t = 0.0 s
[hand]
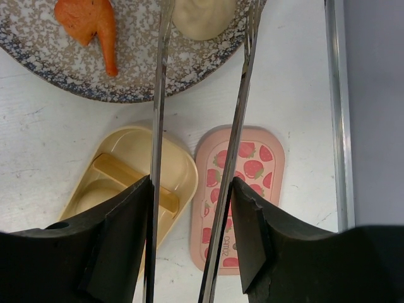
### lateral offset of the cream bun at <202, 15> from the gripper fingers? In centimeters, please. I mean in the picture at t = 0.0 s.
That's 0.6 cm right.

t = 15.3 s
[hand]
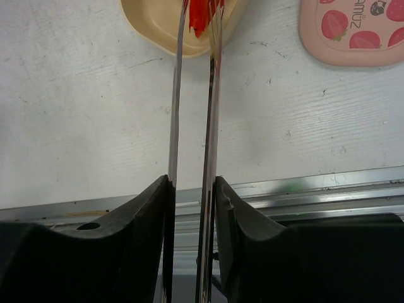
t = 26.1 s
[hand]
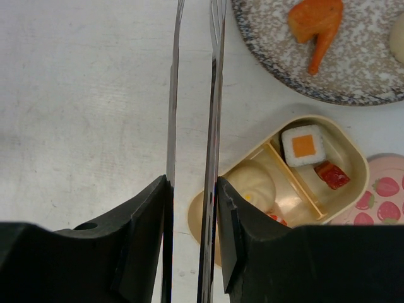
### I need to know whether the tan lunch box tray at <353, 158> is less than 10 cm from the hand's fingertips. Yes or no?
no

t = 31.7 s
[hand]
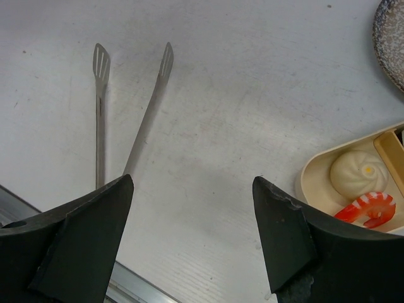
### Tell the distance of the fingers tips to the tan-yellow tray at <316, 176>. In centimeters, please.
The tan-yellow tray at <316, 176> is 21.8 cm away.

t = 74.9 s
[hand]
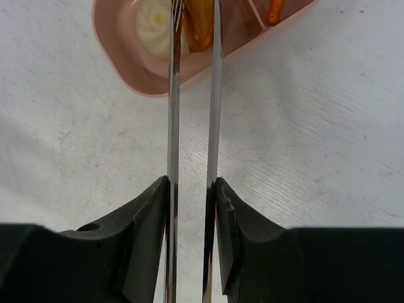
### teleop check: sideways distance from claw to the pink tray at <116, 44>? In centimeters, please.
Around 7.1 cm left.

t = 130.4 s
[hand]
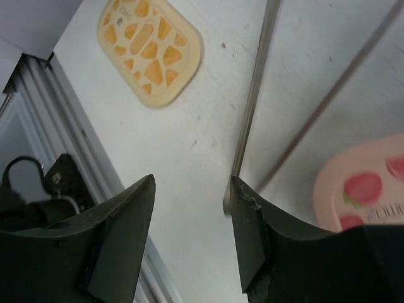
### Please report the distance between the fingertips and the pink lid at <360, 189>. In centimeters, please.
I estimate 10.7 cm.

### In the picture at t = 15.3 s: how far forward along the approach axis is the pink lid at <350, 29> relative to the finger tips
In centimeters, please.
12.8 cm.

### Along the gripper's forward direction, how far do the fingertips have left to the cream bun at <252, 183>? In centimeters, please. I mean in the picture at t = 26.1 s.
The cream bun at <252, 183> is 5.9 cm ahead.

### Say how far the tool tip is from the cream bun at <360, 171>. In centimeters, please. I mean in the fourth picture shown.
21.7 cm from the fingertips.

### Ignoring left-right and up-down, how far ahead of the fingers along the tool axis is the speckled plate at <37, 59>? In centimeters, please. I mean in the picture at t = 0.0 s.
Looks like 12.6 cm.

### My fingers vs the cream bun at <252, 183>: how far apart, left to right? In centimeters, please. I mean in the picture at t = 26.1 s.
Just about 5.9 cm right.

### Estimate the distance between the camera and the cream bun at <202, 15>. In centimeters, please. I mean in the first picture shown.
I'd estimate 20.8 cm.

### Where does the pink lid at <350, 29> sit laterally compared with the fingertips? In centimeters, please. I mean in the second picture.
Just about 12.8 cm right.

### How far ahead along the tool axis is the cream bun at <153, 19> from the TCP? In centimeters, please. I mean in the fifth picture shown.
About 12.4 cm, forward only.

